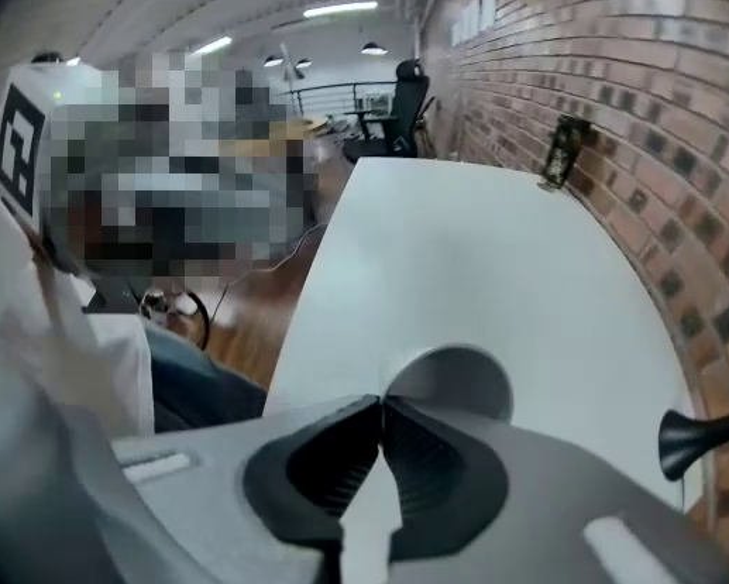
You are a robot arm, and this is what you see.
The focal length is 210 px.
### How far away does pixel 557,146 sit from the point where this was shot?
Pixel 557,146 has a depth from the camera of 34.5 centimetres.

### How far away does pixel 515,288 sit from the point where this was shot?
Pixel 515,288 has a depth from the camera of 24.3 centimetres.

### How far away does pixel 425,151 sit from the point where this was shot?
Pixel 425,151 has a depth from the camera of 274.3 centimetres.

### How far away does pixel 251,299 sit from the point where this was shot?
Pixel 251,299 has a depth from the camera of 127.3 centimetres.

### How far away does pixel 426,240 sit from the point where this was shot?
Pixel 426,240 has a depth from the camera of 30.9 centimetres.

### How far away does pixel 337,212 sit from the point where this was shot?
Pixel 337,212 has a depth from the camera of 37.3 centimetres.

